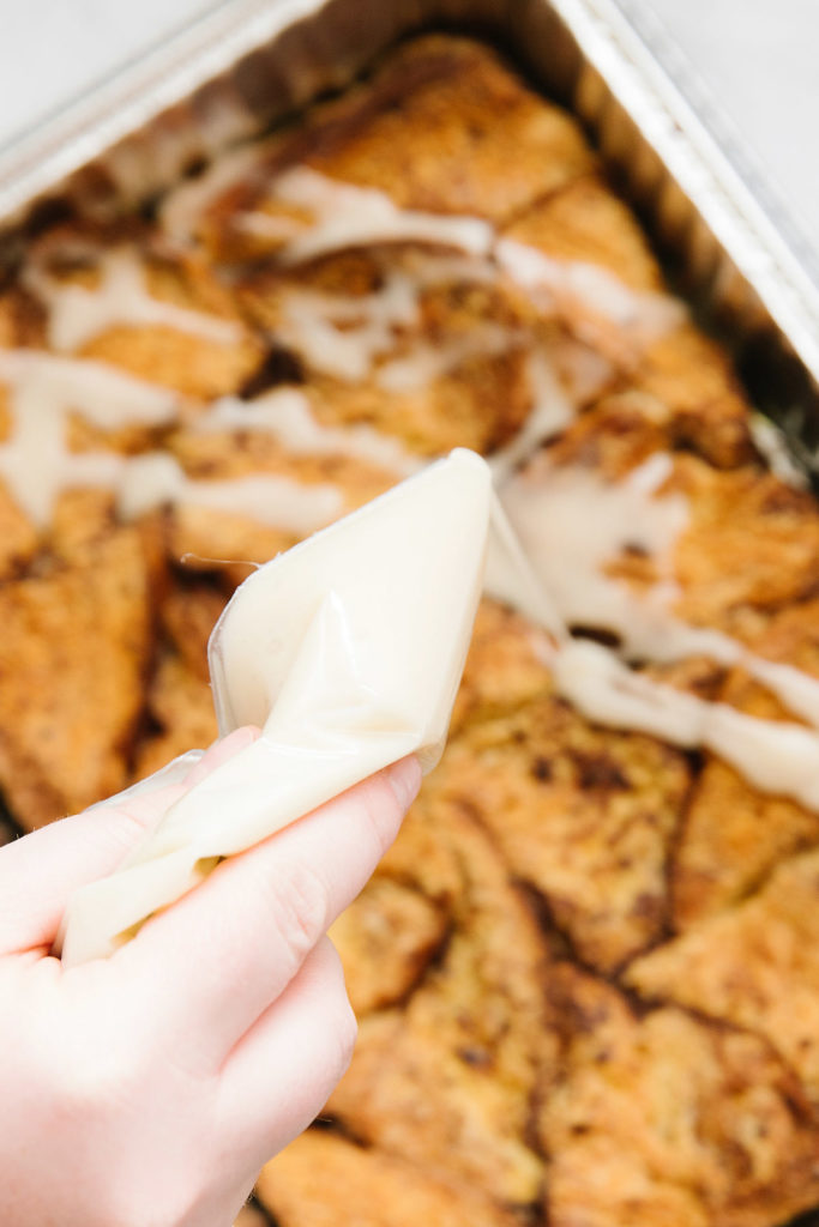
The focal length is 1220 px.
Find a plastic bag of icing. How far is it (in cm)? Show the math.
Position in the image: (319, 684)
Opposite edges: (84, 961), (489, 475)
Size in pixels = sqrt((489 - 84)^2 + (961 - 475)^2) = 633 px
Physical size ≈ 13.0 cm
Depth = focal length * physical size / size in pixels = 1220 * 13.0 / 633 = 25.1 cm
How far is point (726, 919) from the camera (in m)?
0.356
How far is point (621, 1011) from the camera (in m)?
0.357
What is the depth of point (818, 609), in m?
0.363
